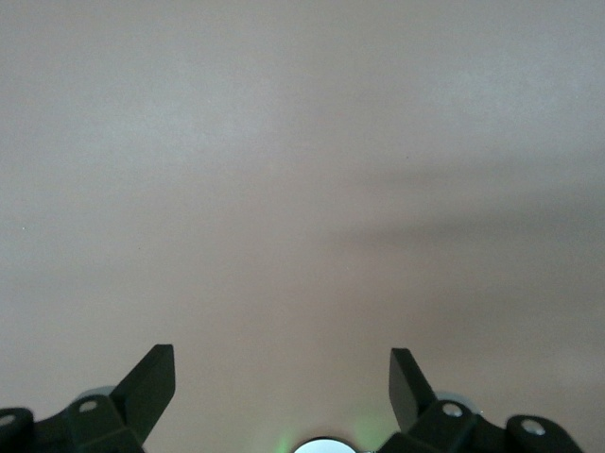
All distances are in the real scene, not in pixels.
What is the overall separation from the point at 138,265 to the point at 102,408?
56.2 cm

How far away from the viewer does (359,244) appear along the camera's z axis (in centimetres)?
61.0

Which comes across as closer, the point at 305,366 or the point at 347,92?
the point at 347,92

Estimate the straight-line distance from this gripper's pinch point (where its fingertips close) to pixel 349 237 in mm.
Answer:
453

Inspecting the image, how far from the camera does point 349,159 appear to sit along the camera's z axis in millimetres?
579

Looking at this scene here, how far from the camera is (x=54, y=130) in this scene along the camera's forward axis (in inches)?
22.50

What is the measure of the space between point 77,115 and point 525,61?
69.1 centimetres

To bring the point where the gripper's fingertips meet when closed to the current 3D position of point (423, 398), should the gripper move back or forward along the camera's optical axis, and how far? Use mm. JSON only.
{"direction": "back", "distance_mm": 50}

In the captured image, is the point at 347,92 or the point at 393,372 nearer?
the point at 393,372

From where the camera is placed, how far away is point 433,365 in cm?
65.7

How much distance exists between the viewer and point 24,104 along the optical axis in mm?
563

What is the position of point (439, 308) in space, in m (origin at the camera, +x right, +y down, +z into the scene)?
(0.231, 0.135, 0.633)

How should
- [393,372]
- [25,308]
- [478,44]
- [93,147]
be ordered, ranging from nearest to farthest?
1. [393,372]
2. [478,44]
3. [93,147]
4. [25,308]

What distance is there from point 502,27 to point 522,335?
1.661 feet

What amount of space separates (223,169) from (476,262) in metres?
0.447

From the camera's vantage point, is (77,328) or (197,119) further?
(77,328)

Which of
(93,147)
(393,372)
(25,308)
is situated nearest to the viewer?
(393,372)

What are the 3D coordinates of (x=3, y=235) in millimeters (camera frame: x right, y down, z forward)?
(-507, 8, 609)

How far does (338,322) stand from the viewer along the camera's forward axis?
0.640 metres

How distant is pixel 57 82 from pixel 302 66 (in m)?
0.377

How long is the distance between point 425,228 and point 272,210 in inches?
9.97

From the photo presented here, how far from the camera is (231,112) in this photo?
0.565 m

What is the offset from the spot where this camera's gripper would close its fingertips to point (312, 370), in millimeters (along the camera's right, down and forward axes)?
(23, 191, 497)

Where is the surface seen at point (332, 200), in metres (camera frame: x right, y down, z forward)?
(0.043, -0.049, 0.594)

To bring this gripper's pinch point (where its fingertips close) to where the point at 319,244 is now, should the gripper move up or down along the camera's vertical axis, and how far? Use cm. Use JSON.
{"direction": "up", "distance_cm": 3.8}

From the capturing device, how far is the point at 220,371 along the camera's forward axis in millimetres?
663

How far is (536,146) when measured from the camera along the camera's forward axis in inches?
22.54
